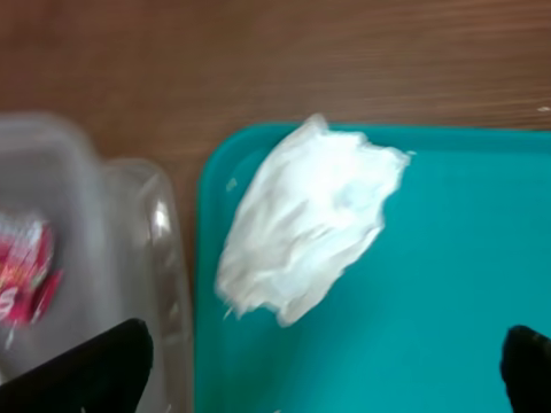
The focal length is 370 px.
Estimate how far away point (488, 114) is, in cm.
28.8
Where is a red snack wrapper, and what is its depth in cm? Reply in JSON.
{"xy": [9, 285], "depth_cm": 22.0}
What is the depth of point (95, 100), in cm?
24.9
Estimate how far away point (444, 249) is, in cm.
27.3
